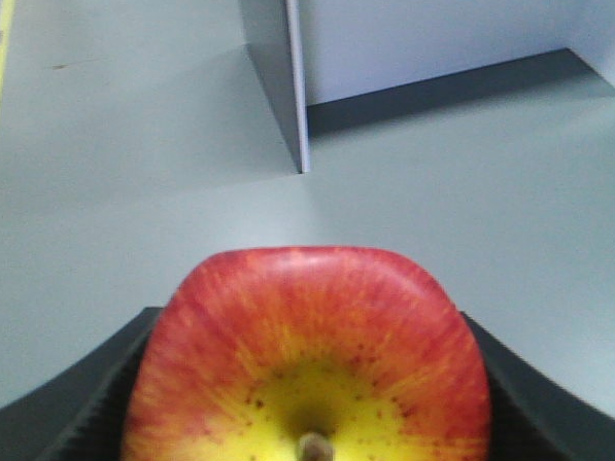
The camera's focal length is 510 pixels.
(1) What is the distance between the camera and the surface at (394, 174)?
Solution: 153 cm.
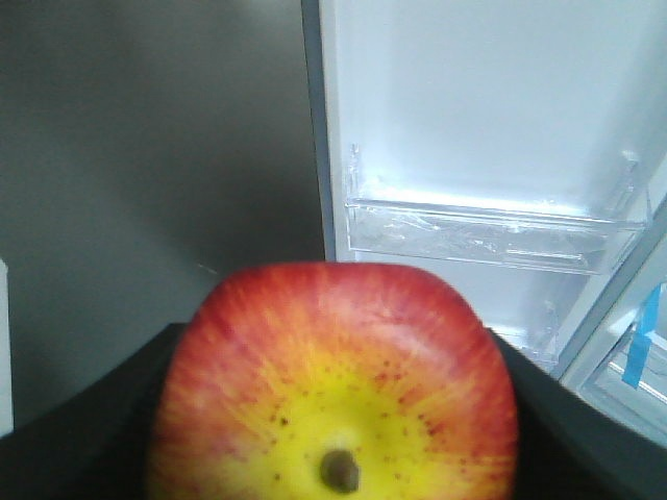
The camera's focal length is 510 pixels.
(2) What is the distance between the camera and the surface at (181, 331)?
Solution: 10 cm.
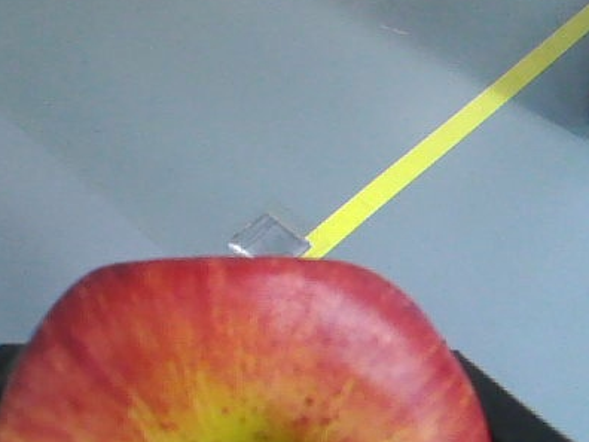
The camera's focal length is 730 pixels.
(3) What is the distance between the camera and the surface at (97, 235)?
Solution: 138 cm.
